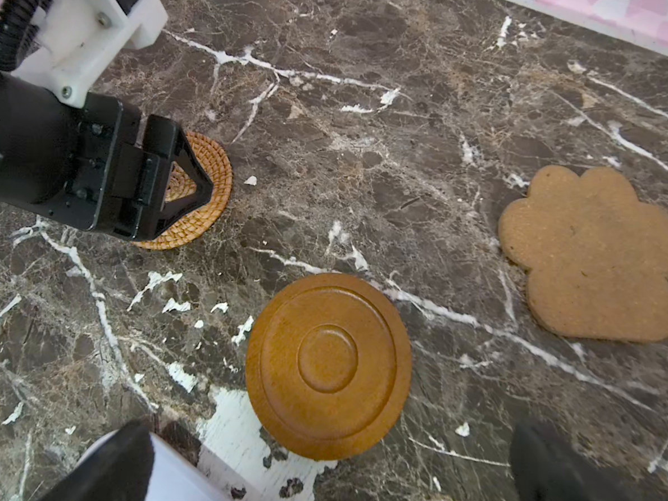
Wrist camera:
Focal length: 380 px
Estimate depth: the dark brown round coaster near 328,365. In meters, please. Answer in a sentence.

In this image, the depth of the dark brown round coaster near 328,365 is roughly 0.256 meters.

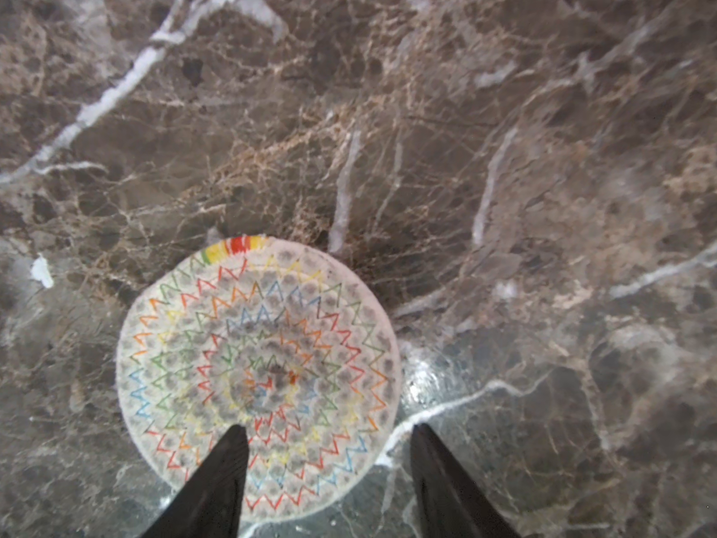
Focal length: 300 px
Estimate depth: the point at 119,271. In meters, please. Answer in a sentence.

In this image, the depth of the point at 119,271 is roughly 0.105 meters.

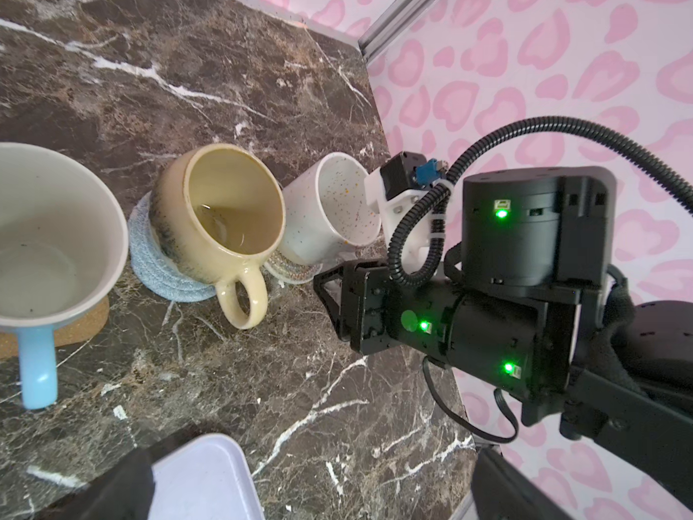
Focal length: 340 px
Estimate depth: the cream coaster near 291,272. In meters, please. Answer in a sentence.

In this image, the depth of the cream coaster near 291,272 is roughly 0.377 meters.

